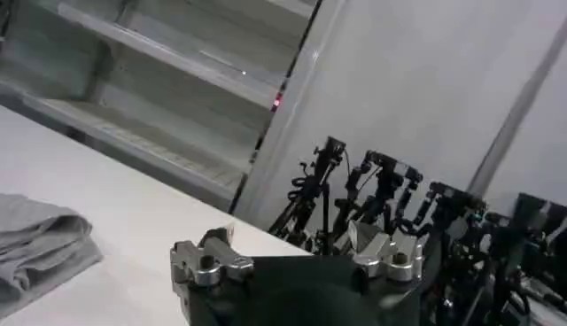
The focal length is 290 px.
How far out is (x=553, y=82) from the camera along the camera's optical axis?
1.45 metres

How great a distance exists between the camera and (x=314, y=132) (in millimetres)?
1538

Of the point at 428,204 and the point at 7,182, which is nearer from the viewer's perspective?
the point at 7,182

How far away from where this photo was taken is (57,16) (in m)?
1.16

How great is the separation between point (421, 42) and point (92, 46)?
5.187 ft

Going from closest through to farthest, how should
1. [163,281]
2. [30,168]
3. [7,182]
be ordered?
[163,281], [7,182], [30,168]

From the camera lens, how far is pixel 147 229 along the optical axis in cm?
48.0

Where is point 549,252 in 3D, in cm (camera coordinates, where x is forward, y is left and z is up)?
(121.9, -110.3, -35.0)

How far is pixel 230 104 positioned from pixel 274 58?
0.996ft

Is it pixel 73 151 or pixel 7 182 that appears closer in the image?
pixel 7 182

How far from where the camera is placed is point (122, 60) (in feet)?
4.66

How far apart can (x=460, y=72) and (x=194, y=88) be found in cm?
133.8

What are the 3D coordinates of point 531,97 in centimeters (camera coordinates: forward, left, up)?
(147.0, -123.7, 36.2)

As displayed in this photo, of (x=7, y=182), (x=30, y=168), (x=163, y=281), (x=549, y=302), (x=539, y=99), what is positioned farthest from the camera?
(x=539, y=99)

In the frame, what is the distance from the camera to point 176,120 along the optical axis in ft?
4.71

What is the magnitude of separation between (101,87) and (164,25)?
438mm

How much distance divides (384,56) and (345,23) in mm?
262

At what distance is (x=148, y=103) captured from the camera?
143.6 centimetres

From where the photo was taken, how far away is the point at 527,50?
1443mm

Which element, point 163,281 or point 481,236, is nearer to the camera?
point 163,281

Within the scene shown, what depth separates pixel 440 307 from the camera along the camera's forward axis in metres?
1.07

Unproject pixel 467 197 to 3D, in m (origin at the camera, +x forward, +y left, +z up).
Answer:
(1.092, -0.676, -0.110)

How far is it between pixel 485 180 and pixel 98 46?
205.0 cm
